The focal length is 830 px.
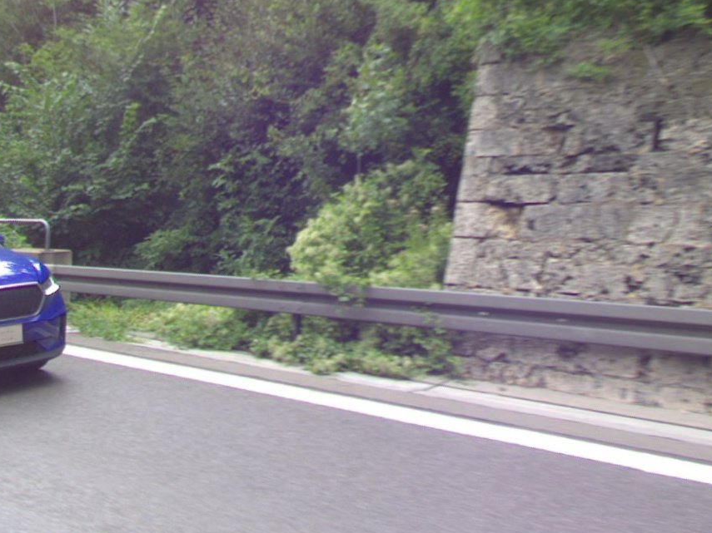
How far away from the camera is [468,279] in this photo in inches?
285

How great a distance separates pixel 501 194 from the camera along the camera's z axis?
733 centimetres

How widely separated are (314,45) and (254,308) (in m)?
6.24

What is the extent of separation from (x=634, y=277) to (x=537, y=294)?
76cm

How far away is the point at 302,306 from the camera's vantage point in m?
7.86

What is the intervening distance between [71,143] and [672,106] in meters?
11.6

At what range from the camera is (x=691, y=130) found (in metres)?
6.45

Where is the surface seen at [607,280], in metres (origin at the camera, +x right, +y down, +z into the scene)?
(1.92, 0.10, 6.51)

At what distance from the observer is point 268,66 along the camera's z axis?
1384 centimetres

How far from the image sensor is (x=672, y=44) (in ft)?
22.2

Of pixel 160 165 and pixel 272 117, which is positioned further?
pixel 160 165

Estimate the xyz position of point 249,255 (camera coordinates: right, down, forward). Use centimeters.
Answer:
(-159, -16, 1224)

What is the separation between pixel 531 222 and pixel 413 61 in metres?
4.47

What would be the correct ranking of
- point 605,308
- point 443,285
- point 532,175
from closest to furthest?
point 605,308, point 532,175, point 443,285

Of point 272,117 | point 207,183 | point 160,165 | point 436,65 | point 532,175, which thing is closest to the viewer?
point 532,175

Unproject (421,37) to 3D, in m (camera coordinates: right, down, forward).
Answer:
(0.85, -2.93, 10.72)

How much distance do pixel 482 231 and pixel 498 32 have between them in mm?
2407

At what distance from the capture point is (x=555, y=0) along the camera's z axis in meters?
7.63

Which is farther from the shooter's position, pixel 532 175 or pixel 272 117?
pixel 272 117

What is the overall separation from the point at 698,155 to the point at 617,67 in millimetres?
1030

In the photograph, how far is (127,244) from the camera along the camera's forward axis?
1689cm

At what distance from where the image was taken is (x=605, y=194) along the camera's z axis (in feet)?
22.1

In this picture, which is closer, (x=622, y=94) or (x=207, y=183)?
(x=622, y=94)
